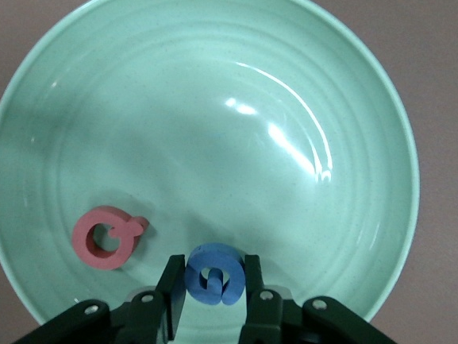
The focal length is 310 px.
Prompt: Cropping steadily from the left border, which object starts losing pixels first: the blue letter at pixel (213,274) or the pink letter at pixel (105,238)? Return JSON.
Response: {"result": "the pink letter"}

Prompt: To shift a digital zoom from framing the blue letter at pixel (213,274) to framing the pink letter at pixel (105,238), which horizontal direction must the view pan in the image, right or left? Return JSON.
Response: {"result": "left"}

